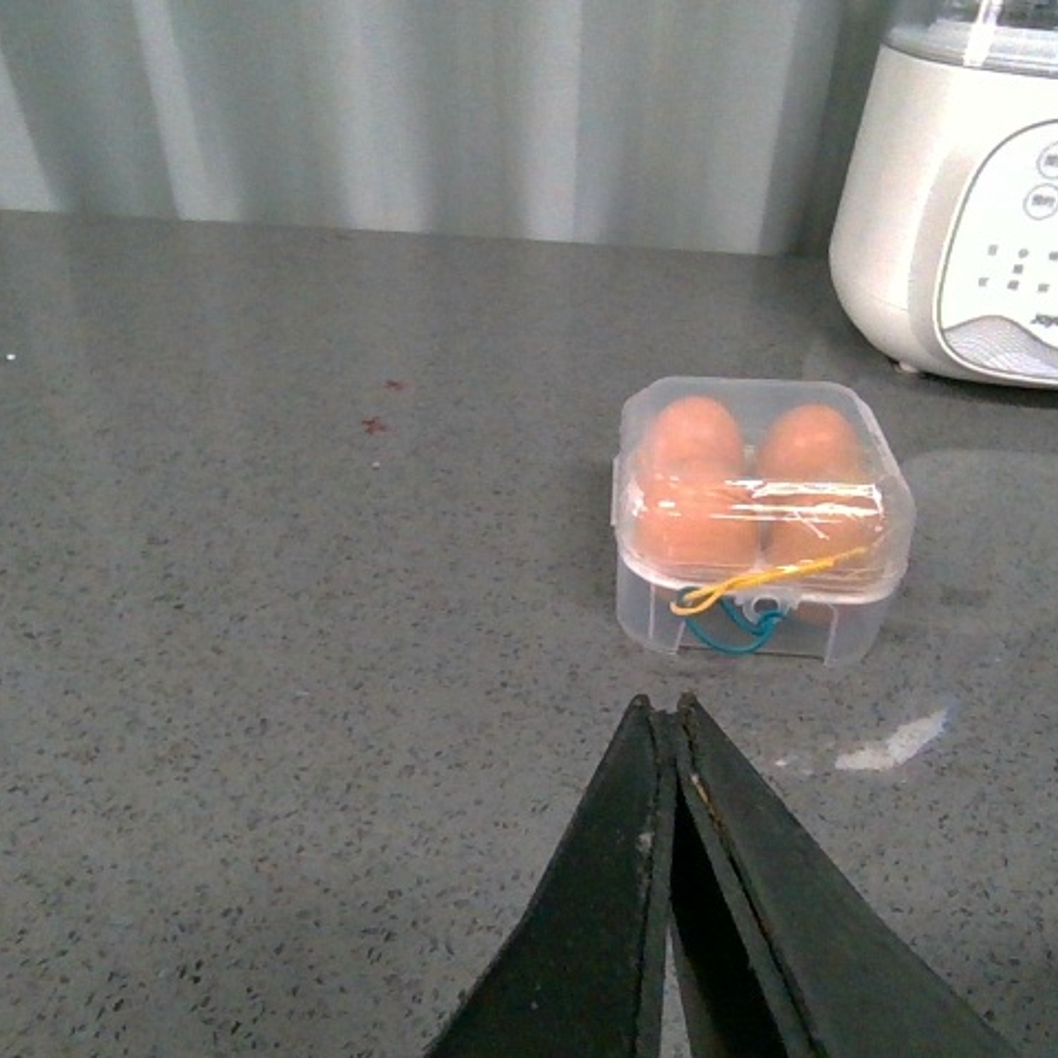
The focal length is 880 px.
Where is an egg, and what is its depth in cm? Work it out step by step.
Position in the image: (693, 516)
Edge pixels: (635, 520), (757, 520)
Span in pixels = 757 − 635 = 122 px
True span ≈ 4.0 cm
Distance = focal length × true span / span in pixels = 880 × 4.0 / 122 = 28.9 cm
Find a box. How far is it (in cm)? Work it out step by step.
Position in the image: (761, 497)
Edge pixels: (613, 513), (913, 527)
Span in pixels = √((913 − 613)² + (527 − 513)²) = 300 px
True span ≈ 9.9 cm
Distance = focal length × true span / span in pixels = 880 × 9.9 / 300 = 29.0 cm
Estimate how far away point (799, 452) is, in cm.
32.0
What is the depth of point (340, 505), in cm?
37.3
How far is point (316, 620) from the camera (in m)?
0.311
